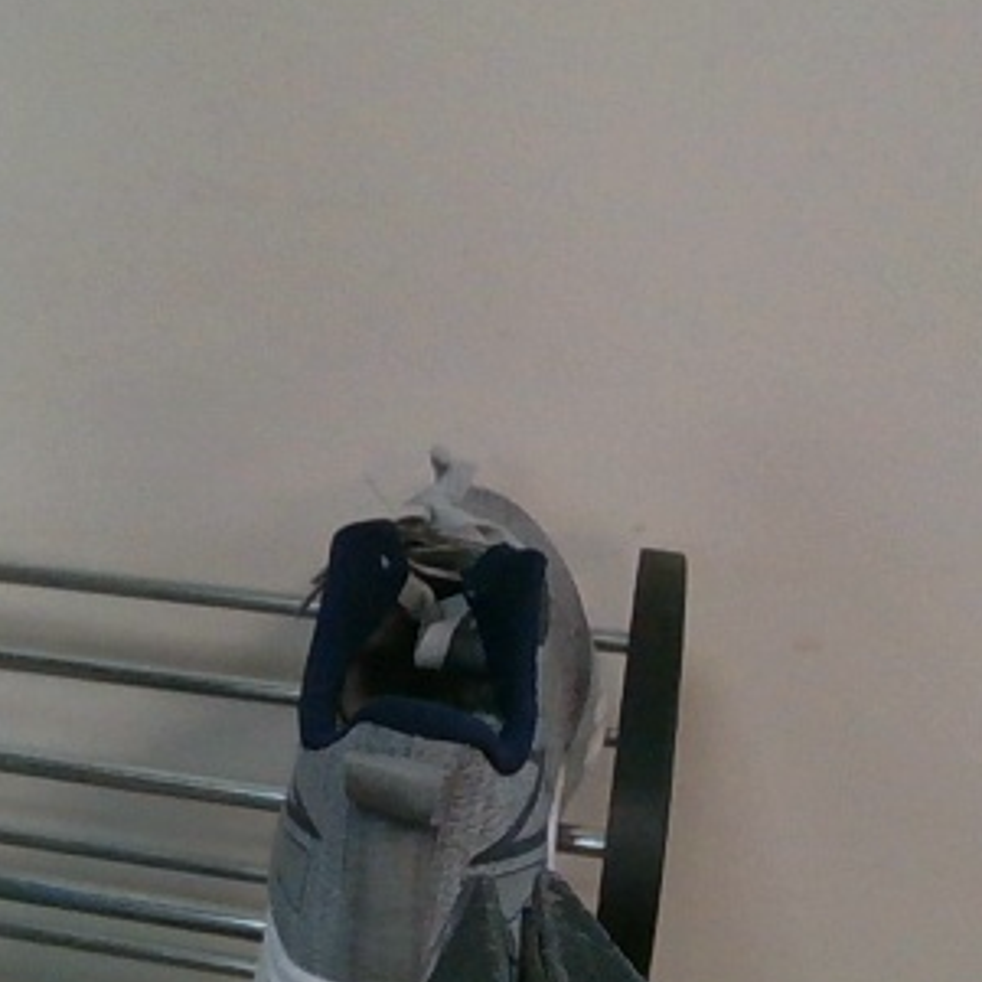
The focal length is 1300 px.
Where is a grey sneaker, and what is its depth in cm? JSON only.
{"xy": [399, 712], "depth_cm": 31.6}
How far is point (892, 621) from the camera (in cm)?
55.0
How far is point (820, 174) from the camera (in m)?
0.464
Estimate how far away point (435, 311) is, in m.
0.515
